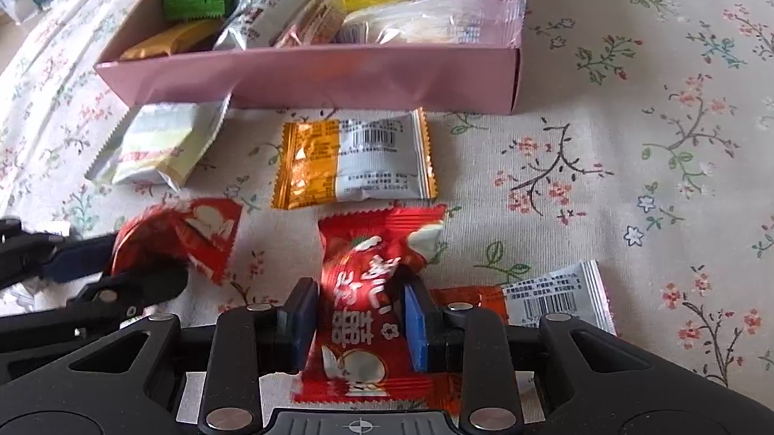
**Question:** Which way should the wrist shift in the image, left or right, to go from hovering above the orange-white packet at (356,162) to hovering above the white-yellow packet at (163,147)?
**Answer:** Left.

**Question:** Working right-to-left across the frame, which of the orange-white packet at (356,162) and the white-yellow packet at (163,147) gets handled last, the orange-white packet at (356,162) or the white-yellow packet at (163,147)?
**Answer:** The white-yellow packet.

